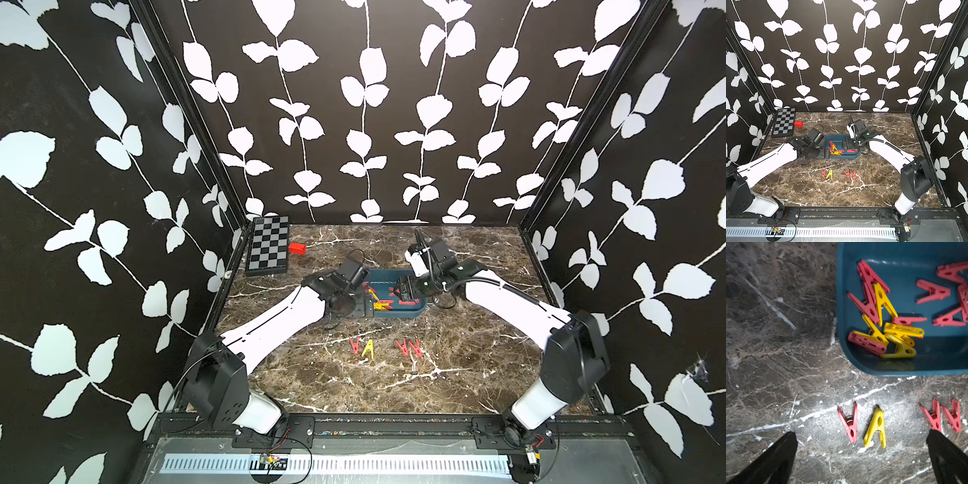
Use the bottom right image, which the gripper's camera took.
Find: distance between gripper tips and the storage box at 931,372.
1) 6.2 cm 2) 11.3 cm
2)
